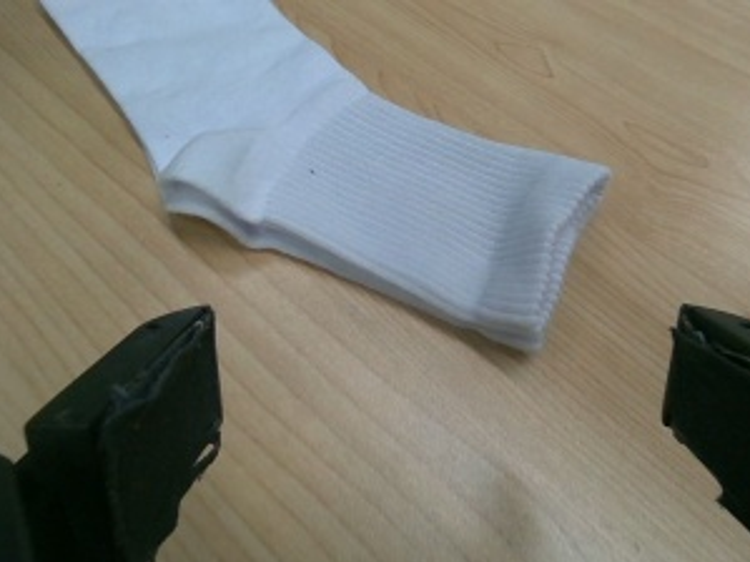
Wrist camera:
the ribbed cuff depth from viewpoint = 18.8 centimeters
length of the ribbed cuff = 10.2 centimeters
